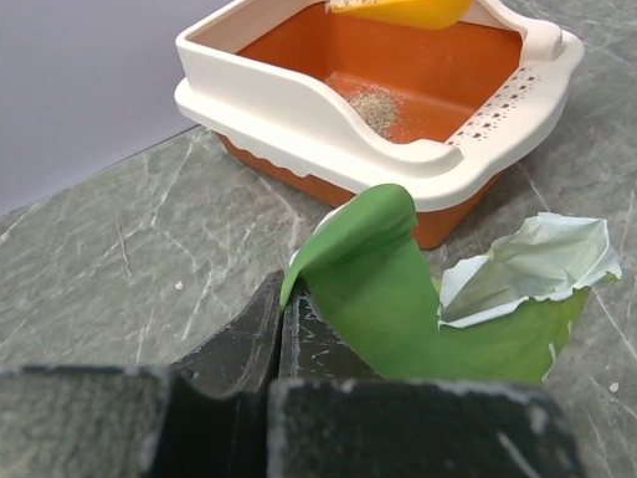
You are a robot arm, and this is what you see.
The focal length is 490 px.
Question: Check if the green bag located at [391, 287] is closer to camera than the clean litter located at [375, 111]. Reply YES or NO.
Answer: YES

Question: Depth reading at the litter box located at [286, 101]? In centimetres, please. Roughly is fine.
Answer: 44 cm

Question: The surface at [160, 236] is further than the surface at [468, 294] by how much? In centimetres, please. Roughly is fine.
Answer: 39 cm

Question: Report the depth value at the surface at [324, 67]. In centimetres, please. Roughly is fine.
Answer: 70 cm

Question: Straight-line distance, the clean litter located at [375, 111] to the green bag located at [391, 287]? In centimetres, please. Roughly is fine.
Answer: 50 cm

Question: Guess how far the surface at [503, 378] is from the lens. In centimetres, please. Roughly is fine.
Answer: 19 cm

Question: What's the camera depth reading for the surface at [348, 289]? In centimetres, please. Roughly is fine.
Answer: 16 cm

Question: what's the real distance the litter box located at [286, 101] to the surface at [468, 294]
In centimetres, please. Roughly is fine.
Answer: 31 cm

